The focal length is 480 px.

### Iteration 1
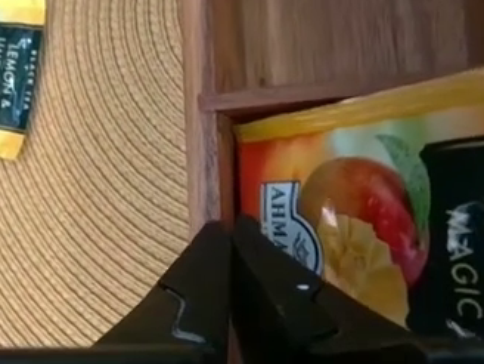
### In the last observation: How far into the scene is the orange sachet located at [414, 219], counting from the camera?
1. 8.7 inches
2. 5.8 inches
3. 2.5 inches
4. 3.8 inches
4


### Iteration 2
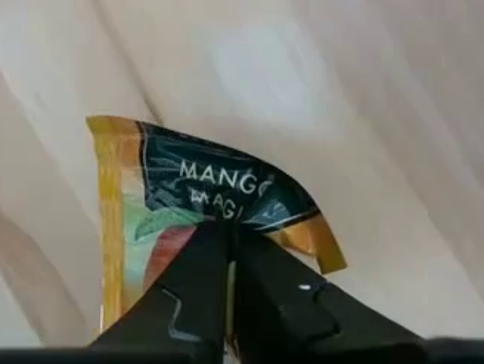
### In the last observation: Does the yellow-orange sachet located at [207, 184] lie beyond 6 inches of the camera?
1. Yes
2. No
2

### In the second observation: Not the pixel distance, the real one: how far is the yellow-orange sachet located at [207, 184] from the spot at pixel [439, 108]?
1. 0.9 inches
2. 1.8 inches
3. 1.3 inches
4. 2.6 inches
4


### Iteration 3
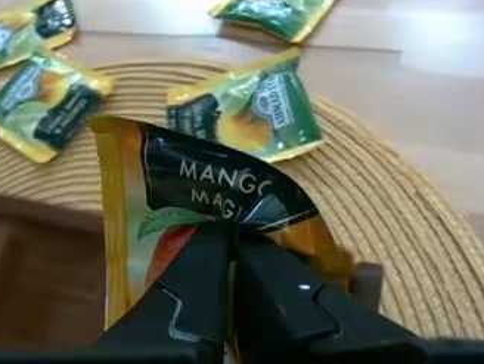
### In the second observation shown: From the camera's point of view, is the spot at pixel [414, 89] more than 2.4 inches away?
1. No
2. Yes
2

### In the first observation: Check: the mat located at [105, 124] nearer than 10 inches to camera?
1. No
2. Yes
2

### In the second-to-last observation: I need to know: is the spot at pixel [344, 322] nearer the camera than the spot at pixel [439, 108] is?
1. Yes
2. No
1

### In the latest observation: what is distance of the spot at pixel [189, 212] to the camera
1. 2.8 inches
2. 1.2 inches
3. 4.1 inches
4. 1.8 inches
3

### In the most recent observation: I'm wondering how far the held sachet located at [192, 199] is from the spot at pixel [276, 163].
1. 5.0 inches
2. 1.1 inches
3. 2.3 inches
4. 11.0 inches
1

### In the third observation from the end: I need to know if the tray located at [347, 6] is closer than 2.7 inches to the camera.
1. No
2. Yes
1

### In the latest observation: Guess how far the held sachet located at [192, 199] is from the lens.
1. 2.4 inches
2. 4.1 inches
2

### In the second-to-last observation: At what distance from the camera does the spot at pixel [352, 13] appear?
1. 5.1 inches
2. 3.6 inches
1

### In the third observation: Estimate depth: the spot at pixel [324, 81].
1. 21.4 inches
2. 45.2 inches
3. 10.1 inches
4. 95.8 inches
3

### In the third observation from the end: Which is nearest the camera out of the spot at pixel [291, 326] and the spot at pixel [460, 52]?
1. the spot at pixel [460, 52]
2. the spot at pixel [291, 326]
2

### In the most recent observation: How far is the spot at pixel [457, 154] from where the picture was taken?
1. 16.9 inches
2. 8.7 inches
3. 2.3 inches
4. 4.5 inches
2

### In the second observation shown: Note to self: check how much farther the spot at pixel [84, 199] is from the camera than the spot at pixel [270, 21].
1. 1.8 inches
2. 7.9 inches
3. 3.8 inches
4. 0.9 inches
4

